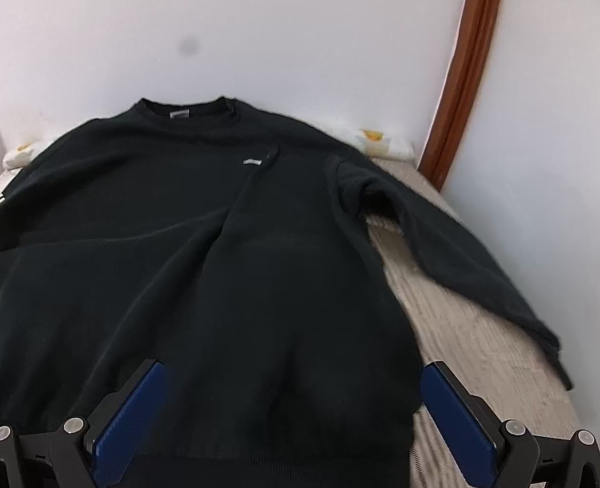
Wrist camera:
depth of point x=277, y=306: 257 mm
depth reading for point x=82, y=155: 401 mm
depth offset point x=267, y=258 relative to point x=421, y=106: -286 mm
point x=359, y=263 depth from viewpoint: 303 mm
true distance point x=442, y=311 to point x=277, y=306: 183 mm
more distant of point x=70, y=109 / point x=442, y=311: point x=70, y=109
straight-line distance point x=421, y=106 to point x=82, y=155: 691 mm
